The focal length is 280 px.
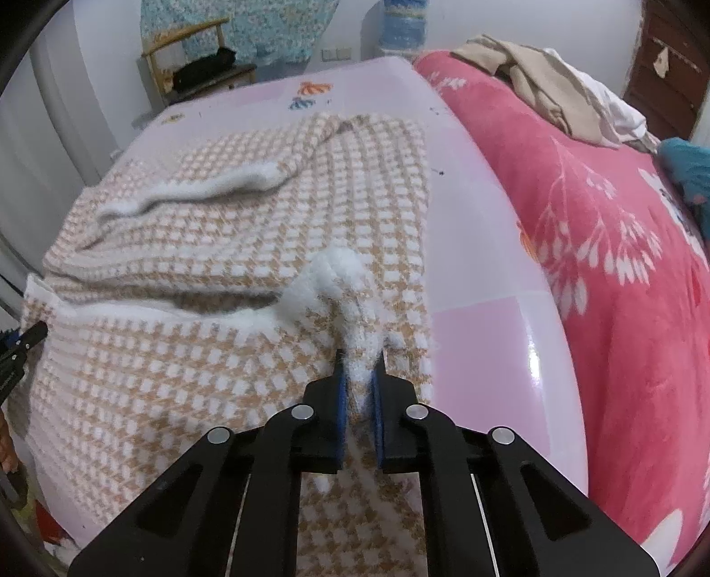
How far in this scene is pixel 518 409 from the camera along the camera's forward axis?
12.3cm

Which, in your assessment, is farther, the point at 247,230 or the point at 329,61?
the point at 329,61

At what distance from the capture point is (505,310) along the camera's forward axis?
15.0cm

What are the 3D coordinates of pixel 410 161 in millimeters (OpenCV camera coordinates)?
(41, -94, 186)

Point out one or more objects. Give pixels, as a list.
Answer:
- red floral blanket [603, 248]

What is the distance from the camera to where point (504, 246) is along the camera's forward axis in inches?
6.83

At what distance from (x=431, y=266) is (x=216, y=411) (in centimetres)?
14.8

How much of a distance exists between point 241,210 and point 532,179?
25.6 centimetres

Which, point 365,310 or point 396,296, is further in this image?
point 396,296

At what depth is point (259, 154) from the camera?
0.201 m

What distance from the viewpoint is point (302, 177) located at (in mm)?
193

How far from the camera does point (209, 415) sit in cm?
11.9

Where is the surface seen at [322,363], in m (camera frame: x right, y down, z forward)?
(-0.015, 0.035, 0.126)

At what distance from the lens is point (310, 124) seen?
207mm

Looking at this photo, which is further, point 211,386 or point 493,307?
point 493,307

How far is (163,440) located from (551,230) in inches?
12.09

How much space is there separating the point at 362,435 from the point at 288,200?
15.3 cm

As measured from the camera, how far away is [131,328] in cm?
13.2
